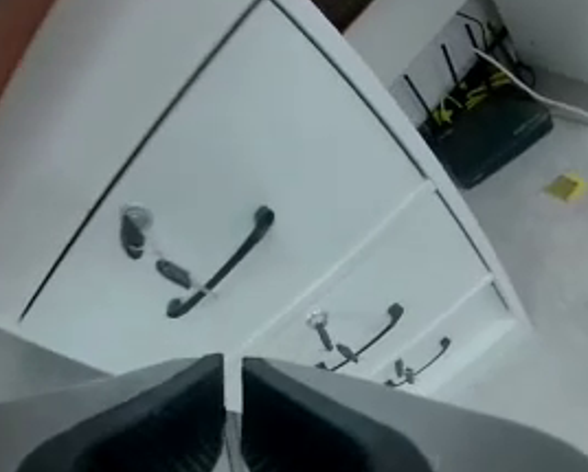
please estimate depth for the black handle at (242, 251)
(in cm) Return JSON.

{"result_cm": 23.0}

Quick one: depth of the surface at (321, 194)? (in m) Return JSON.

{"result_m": 0.228}

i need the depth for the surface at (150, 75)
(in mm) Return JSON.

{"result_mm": 145}

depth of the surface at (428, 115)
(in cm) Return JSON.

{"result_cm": 75.8}

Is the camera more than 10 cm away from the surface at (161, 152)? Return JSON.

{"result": true}

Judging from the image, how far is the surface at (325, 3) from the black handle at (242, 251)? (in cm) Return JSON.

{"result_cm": 61.4}

